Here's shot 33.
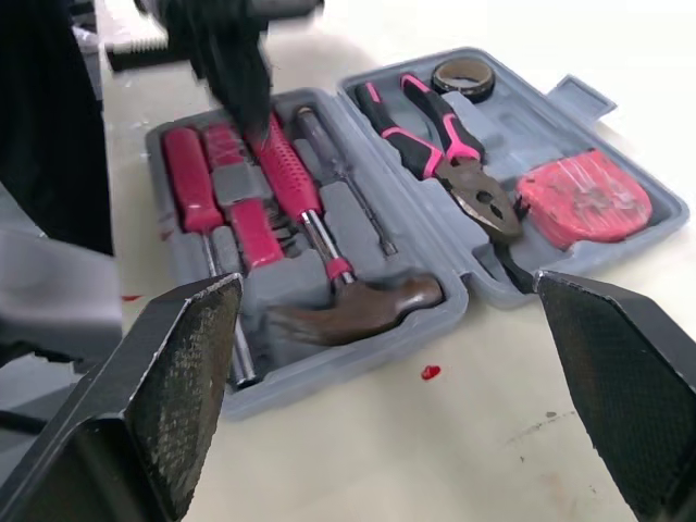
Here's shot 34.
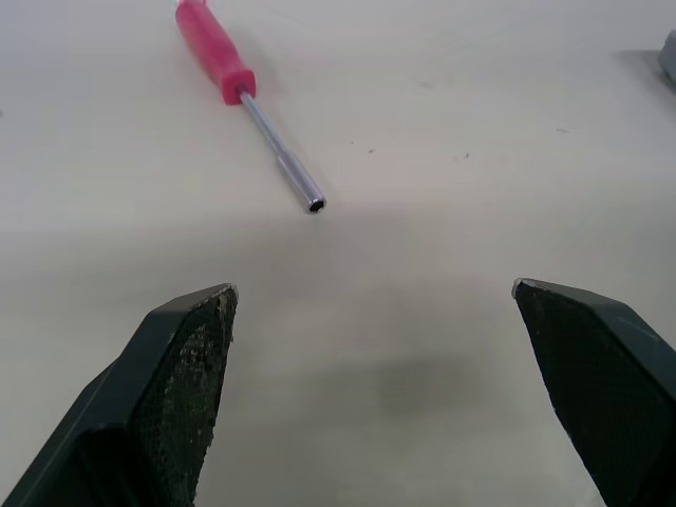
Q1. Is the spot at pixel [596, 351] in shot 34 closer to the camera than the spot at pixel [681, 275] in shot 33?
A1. Yes.

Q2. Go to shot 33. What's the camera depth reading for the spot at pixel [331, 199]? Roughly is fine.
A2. 226 millimeters.

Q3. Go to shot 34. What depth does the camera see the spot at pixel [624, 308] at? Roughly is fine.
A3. 73 millimeters.

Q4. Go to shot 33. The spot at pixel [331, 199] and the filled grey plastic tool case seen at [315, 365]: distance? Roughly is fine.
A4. 96 millimeters.

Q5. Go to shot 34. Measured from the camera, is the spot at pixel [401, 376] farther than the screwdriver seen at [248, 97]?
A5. No.

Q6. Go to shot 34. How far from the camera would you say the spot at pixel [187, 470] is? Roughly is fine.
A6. 69 millimeters.

